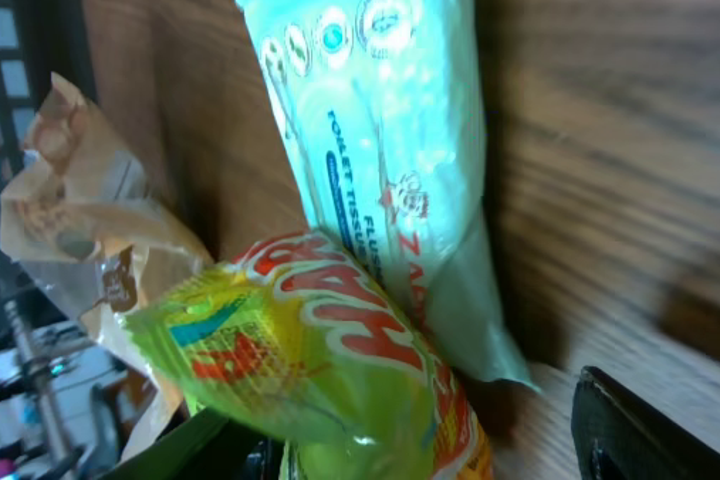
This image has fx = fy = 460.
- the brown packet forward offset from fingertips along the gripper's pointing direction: 108 mm
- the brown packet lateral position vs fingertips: 146 mm left
